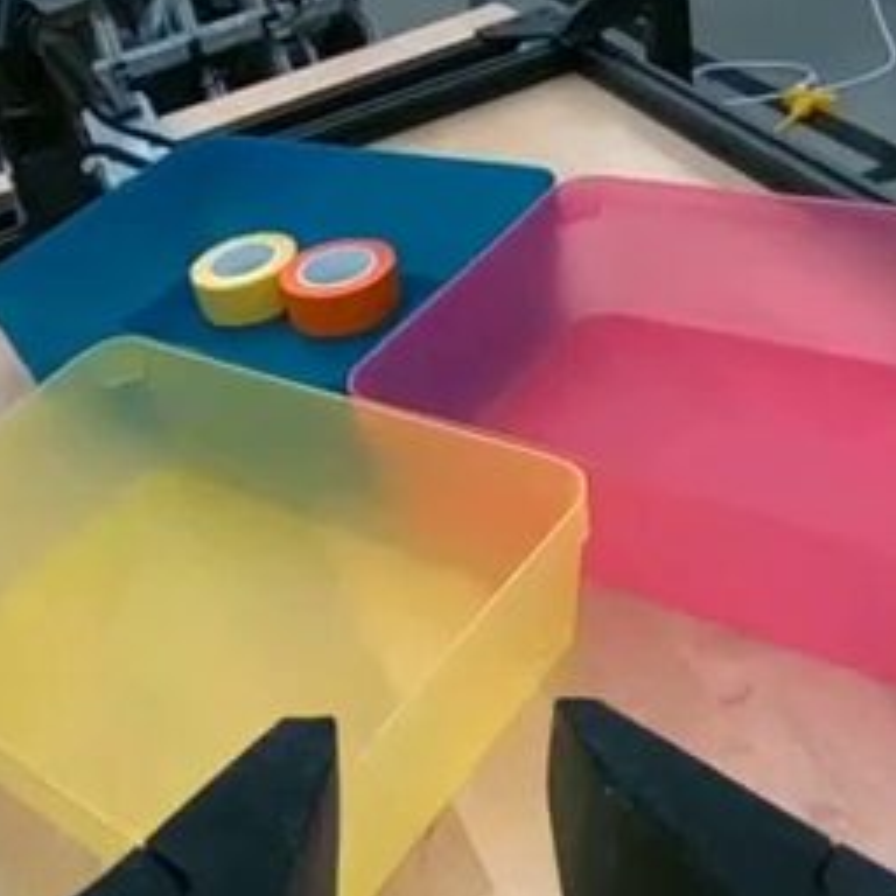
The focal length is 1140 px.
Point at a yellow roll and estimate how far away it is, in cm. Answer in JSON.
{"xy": [236, 271], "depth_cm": 62.3}
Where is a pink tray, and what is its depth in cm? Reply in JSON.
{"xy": [834, 383], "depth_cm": 47.8}
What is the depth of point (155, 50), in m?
2.166
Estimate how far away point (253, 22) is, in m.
2.199
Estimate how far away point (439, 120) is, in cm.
77.8
